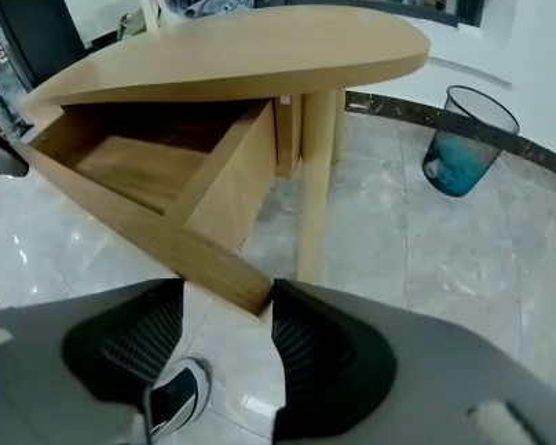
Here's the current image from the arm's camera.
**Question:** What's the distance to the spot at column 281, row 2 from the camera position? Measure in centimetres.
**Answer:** 63.3 centimetres

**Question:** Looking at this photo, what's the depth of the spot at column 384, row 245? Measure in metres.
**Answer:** 0.526 metres

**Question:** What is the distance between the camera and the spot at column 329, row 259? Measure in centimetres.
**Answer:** 51.2 centimetres

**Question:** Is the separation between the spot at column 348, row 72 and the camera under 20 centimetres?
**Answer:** Yep

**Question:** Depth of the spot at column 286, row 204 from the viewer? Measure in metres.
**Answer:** 0.596 metres

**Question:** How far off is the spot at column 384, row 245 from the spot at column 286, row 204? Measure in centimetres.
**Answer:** 27.7 centimetres

